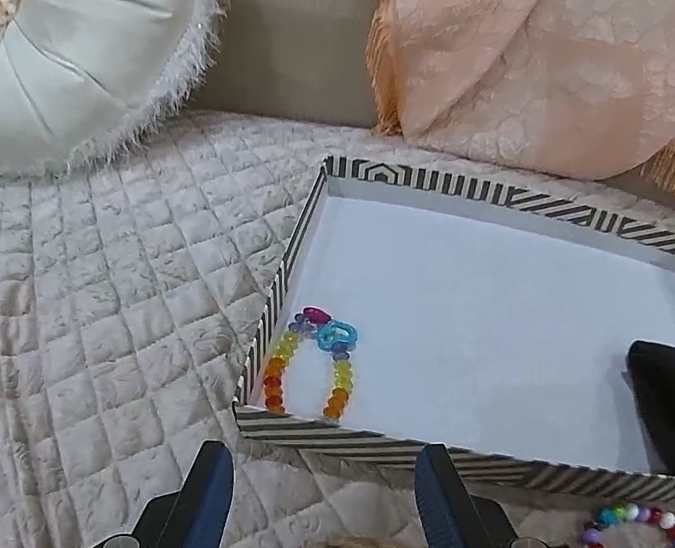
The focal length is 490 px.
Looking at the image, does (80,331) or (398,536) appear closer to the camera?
(398,536)

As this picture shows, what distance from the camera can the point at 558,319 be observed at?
12.32 inches

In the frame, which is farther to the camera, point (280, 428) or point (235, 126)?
point (235, 126)

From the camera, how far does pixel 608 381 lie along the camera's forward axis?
277 mm

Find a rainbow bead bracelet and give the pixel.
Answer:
[316, 368]

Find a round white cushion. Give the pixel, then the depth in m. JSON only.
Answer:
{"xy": [56, 17], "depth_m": 0.350}

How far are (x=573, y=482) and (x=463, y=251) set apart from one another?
188 millimetres

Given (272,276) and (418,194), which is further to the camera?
(418,194)

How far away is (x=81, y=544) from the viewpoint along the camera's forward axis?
18.9cm

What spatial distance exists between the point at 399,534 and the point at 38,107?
0.44m

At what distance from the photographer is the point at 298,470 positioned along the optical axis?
0.756 ft

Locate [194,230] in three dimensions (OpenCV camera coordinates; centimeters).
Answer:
(-10.8, -3.5, 36.7)

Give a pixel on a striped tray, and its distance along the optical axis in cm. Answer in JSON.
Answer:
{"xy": [488, 461], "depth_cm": 20.7}

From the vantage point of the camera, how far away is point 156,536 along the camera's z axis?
75mm

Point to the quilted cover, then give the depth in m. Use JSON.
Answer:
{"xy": [6, 377], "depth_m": 0.255}

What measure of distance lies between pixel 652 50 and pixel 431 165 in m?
0.25

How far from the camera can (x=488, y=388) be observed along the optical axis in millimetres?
270

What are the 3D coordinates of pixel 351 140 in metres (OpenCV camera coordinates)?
(0.015, -0.136, 0.489)

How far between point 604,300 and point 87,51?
465mm

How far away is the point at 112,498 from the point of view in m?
0.21

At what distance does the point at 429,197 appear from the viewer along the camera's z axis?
0.38m
